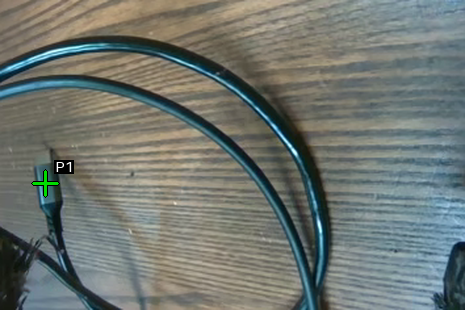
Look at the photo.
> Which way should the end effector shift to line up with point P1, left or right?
Left, as far as I can tell.
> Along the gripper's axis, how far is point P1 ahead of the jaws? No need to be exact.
That'd be 12 centimeters.
